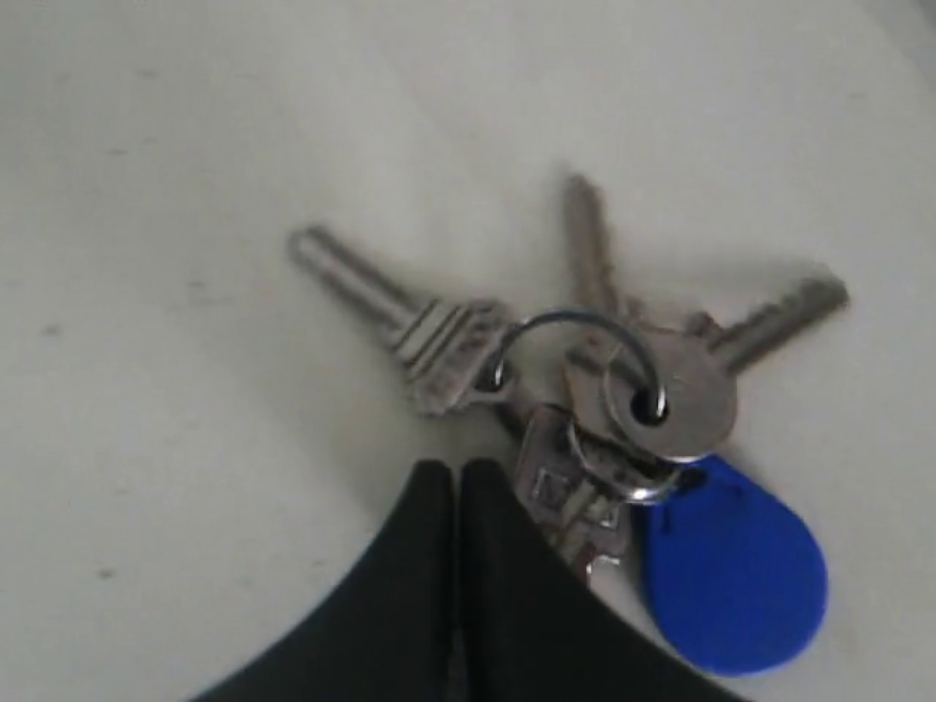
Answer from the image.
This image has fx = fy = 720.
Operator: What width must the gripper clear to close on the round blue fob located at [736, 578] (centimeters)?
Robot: 3.0 centimeters.
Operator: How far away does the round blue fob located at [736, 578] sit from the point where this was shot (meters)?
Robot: 0.120 meters.
